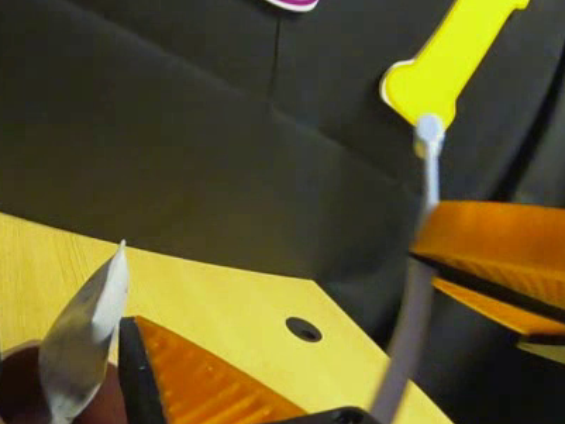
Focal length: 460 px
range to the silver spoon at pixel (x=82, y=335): 14.0 centimeters
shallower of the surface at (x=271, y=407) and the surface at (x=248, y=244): the surface at (x=271, y=407)
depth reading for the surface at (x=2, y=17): 24.8 centimeters
